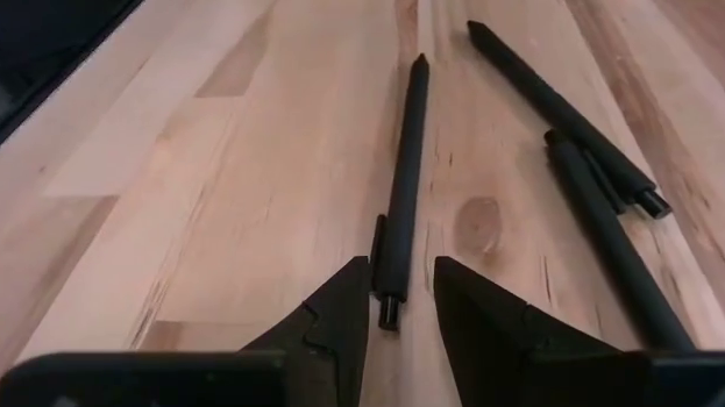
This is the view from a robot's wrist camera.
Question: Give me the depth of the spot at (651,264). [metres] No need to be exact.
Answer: ~0.12 metres

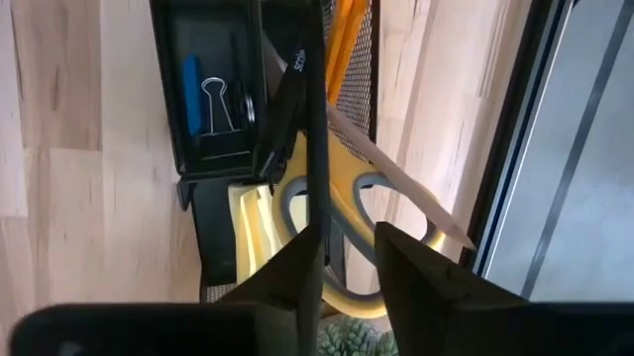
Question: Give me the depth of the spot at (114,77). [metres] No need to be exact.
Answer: ~0.20 metres

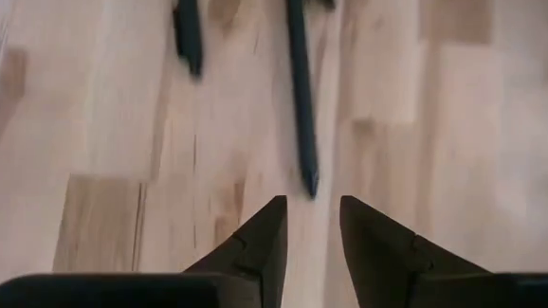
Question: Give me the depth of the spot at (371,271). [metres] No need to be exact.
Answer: ~0.08 metres

